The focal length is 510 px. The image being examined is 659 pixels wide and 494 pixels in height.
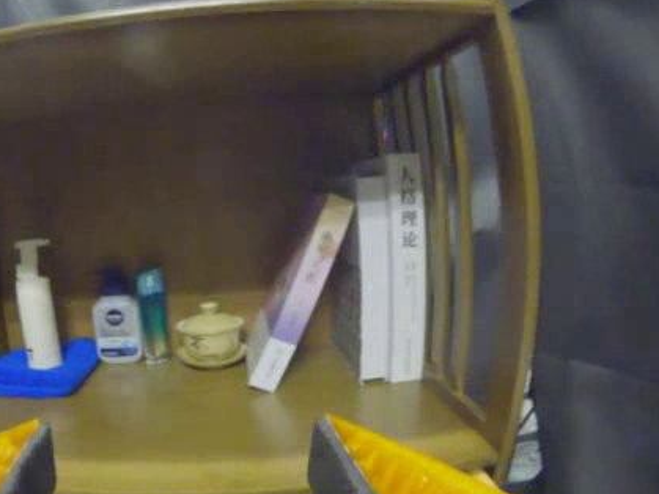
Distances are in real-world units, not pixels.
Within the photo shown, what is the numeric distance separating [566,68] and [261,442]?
0.885 m

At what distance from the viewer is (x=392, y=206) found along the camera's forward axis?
1.657ft

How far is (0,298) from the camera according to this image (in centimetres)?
57.6

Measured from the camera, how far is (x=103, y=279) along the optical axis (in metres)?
0.587

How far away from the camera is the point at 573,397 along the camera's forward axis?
34.65 inches

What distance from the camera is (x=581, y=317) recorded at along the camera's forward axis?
88.0cm

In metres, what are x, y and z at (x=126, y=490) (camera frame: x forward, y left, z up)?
(0.314, 0.136, -0.212)

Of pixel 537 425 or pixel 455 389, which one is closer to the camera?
pixel 455 389

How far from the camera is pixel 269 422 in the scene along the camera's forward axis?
444mm

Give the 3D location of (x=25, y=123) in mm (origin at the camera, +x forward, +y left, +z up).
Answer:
(541, 377, 183)

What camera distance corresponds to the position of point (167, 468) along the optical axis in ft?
1.163

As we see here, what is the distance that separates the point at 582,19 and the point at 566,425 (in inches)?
34.06

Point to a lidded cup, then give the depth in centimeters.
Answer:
(209,335), 57.2 centimeters

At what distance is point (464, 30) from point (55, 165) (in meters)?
0.521

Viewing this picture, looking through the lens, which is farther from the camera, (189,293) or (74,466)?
(189,293)

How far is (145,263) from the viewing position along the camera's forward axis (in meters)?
0.622

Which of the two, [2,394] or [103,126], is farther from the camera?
[103,126]

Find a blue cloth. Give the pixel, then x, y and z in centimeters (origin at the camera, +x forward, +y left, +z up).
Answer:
[25,373], at (47.4, 32.7, -17.0)

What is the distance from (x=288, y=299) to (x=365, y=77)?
0.280 m

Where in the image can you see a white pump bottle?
(35, 305)
